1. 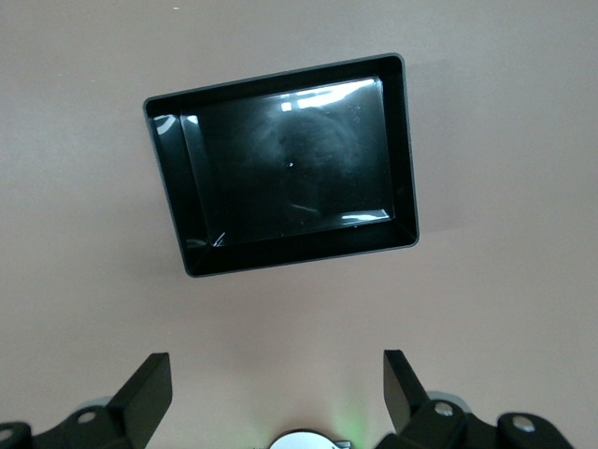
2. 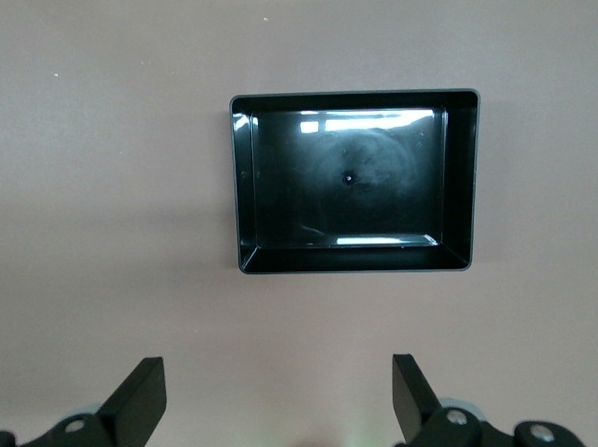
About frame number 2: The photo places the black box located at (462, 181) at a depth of 54.9 centimetres.
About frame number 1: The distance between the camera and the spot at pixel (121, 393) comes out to 11.7 centimetres.
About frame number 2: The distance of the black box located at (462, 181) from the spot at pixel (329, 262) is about 22.5 centimetres.
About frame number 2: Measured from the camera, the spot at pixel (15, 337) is 68.5 centimetres away.
